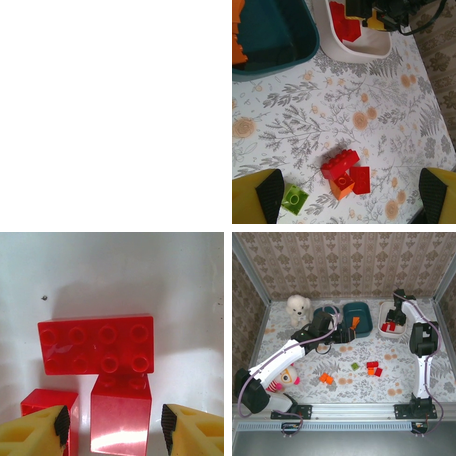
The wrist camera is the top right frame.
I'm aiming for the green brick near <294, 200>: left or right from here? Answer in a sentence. With respect to the fingers, the green brick near <294, 200> is located on the left.
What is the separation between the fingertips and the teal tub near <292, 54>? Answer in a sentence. The gap between the jaw tips and the teal tub near <292, 54> is about 11.5 in.
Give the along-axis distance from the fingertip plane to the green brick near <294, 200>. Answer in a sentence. The fingertips would draw even with the green brick near <294, 200> after a forward move of 4.6 in.
